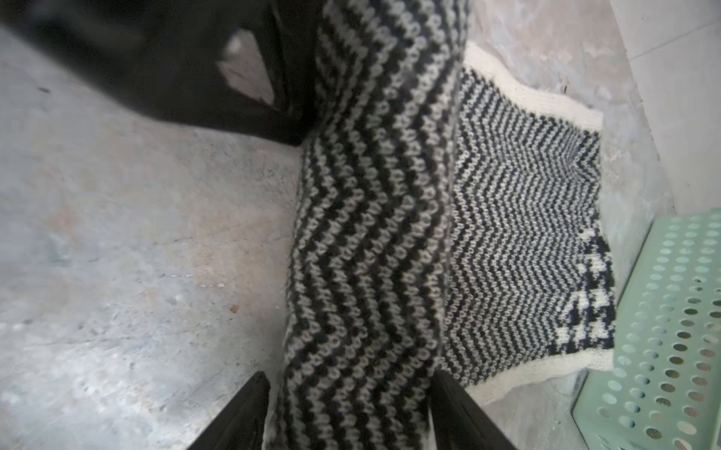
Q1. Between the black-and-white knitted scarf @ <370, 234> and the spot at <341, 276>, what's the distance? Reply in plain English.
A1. About 2 cm.

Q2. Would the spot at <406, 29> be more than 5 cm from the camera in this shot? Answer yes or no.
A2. yes

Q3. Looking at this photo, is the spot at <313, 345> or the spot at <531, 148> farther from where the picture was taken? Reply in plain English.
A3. The spot at <531, 148>, I'd say.

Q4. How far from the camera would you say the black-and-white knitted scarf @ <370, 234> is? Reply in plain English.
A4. Approximately 9 cm.

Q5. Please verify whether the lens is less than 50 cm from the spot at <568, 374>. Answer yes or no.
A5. yes

